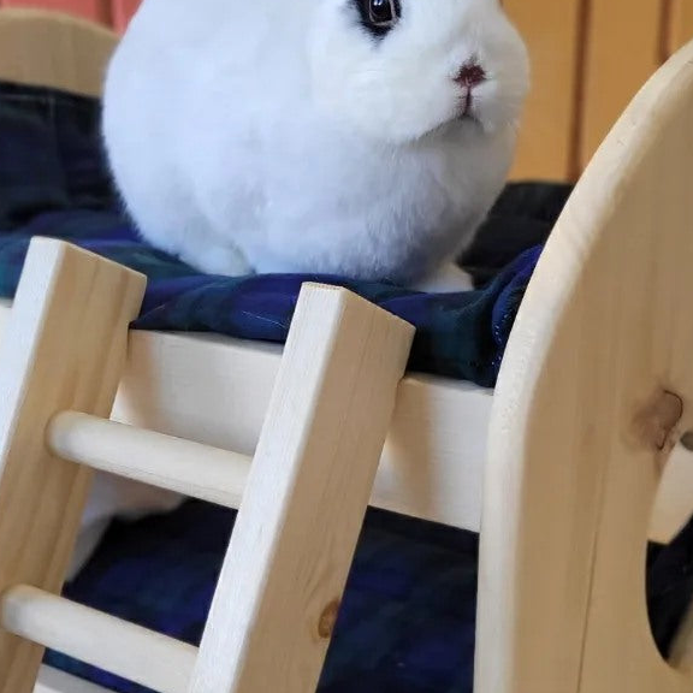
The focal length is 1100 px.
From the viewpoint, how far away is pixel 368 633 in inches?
36.4

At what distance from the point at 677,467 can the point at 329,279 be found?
3.16 feet

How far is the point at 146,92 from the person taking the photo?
38.0 inches

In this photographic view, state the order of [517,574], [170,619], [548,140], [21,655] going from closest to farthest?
1. [517,574]
2. [21,655]
3. [170,619]
4. [548,140]

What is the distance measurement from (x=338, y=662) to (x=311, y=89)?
45 cm

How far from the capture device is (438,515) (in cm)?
69

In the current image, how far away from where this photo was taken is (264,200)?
2.82 feet

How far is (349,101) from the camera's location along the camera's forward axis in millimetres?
768

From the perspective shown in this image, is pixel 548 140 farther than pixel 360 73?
Yes

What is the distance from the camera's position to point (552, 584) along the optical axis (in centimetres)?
66

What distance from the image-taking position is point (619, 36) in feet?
7.98

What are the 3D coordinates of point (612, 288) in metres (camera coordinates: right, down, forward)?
(0.16, -0.03, 0.66)

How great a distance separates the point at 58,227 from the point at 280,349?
0.47 meters

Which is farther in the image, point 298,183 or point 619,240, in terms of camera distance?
point 298,183

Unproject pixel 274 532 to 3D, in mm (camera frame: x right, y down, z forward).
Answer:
(-41, 107, 628)

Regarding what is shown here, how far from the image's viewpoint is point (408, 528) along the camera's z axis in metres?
1.13

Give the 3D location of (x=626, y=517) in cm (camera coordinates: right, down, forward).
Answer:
(19, 12, 74)

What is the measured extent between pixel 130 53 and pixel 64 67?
1.24ft

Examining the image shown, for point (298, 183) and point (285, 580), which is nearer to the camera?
point (285, 580)

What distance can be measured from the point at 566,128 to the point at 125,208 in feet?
5.08

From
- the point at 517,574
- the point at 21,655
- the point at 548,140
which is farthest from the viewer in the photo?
the point at 548,140

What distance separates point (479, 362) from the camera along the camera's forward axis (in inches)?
26.5

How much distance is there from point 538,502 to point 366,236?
275 millimetres
